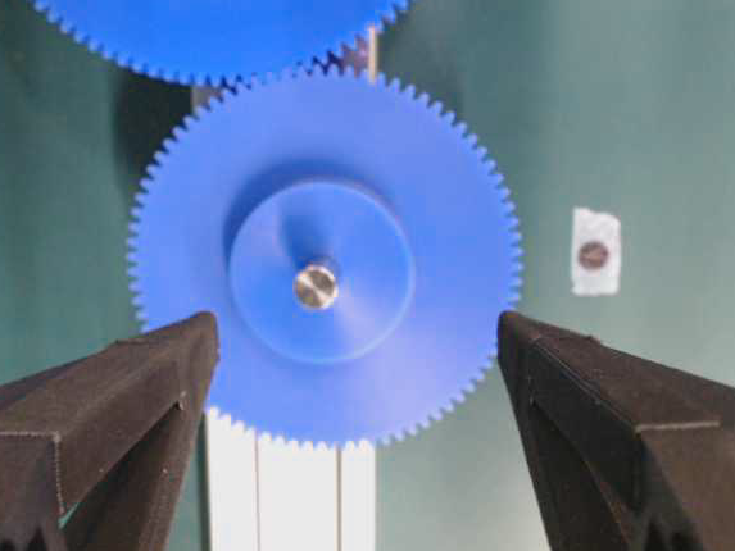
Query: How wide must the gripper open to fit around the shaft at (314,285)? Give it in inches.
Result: 0.5 in.
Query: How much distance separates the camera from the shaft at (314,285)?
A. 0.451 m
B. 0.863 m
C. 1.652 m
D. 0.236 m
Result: D
